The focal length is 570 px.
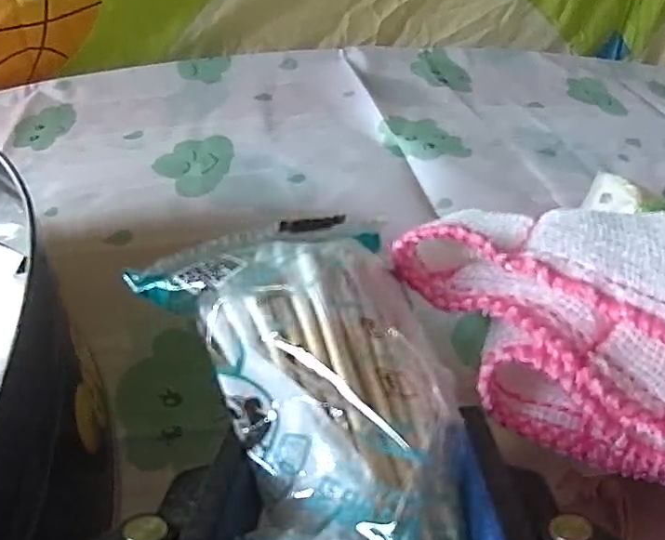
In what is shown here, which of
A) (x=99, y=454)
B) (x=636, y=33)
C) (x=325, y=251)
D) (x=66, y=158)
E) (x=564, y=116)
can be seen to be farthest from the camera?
(x=636, y=33)

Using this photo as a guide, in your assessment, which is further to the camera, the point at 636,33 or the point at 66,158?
the point at 636,33

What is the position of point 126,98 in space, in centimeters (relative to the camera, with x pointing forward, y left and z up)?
(36.8, 14.5, 12.0)

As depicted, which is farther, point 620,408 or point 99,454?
point 99,454

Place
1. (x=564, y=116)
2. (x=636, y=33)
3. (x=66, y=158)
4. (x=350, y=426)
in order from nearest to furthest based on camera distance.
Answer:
(x=350, y=426)
(x=66, y=158)
(x=564, y=116)
(x=636, y=33)

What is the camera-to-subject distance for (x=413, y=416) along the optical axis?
0.326ft

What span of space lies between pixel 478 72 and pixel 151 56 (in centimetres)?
25.4

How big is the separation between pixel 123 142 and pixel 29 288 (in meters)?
0.224

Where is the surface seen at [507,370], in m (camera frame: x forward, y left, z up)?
(0.117, -0.038, -0.022)

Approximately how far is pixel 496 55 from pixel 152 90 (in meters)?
0.276

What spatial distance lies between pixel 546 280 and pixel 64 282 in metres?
0.190

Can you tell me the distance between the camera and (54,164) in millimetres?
297

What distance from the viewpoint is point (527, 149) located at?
1.024 feet

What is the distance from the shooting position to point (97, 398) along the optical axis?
0.155m

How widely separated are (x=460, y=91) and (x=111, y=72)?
259 mm

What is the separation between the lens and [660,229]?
0.442ft

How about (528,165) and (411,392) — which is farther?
(528,165)

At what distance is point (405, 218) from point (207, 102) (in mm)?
176

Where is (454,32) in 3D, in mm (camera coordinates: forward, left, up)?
(445, -102, 202)

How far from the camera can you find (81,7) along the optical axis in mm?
350

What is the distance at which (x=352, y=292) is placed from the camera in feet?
0.376

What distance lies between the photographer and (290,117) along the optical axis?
1.112 ft

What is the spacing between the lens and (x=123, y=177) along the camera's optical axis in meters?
0.285
